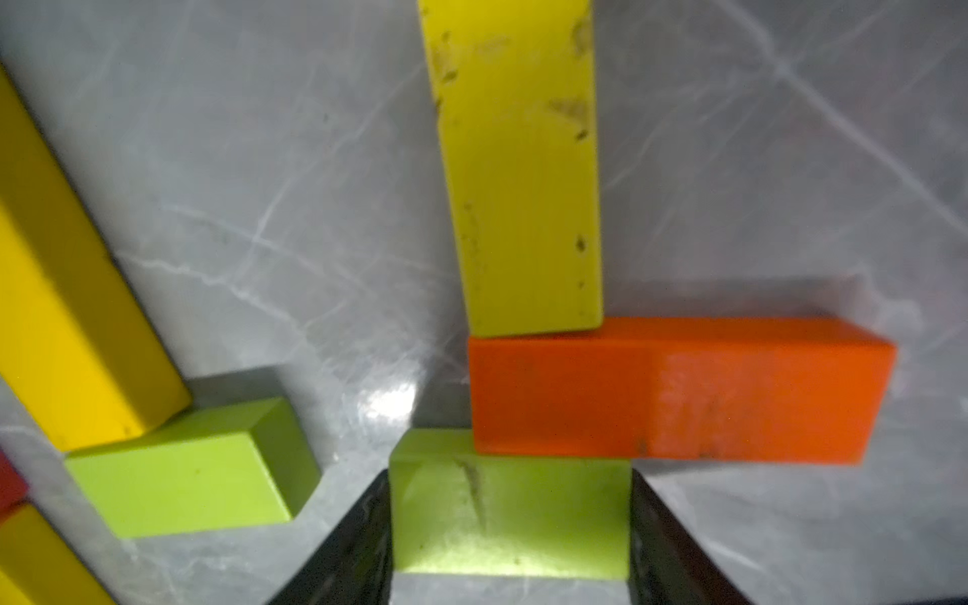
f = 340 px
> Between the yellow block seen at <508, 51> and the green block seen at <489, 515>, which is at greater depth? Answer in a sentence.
In this photo, of the yellow block seen at <508, 51> and the green block seen at <489, 515>, the more distant one is the green block.
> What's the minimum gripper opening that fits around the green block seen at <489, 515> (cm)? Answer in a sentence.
The estimated width of the green block seen at <489, 515> is 2.9 centimetres.
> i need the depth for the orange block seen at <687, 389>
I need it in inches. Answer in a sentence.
The orange block seen at <687, 389> is at a depth of 2.9 inches.
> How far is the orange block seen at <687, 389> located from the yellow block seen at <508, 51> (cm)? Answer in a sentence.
The distance from the orange block seen at <687, 389> to the yellow block seen at <508, 51> is 7.2 centimetres.
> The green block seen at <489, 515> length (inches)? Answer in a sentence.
In real life, the green block seen at <489, 515> is about 2.3 inches long.
